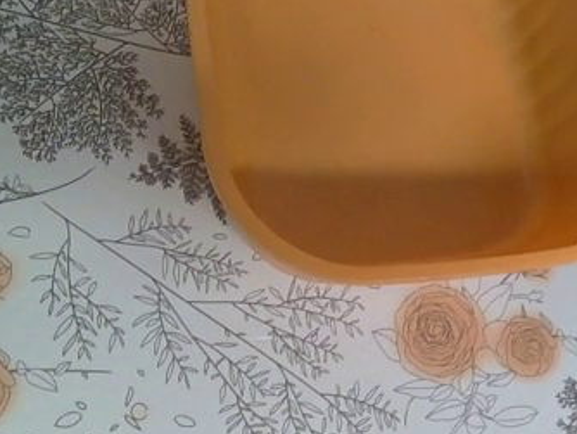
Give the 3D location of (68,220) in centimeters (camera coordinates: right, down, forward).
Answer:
(-8.1, 0.2, 26.7)

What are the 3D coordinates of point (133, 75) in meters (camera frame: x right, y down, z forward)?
(-0.061, -0.057, 0.287)

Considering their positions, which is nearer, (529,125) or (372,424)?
(372,424)

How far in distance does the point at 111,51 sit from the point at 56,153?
0.158ft

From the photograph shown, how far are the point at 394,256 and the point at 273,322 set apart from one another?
5.7cm

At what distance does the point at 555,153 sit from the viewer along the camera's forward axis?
28.7 cm

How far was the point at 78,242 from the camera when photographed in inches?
10.46

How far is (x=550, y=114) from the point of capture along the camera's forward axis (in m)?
0.291

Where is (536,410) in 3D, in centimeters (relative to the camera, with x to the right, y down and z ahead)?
(10.6, 8.3, 27.2)

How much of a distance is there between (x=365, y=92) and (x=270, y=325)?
110mm

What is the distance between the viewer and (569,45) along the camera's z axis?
27.7 centimetres

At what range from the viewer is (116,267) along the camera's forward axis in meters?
0.265

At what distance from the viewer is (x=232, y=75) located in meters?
0.290

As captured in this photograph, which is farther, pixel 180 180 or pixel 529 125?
pixel 529 125

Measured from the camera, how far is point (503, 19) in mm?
315

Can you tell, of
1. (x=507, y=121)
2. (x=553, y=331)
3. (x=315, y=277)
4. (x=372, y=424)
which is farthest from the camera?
(x=507, y=121)

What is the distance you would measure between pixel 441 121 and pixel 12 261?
7.16 inches

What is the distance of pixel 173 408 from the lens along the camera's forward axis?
25.3 cm

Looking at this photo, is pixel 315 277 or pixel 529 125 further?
pixel 529 125

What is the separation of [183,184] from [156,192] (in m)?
0.011

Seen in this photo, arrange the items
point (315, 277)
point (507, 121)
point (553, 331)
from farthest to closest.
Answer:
point (507, 121) → point (553, 331) → point (315, 277)

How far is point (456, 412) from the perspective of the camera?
26.7 cm

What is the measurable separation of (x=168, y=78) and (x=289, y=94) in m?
0.049
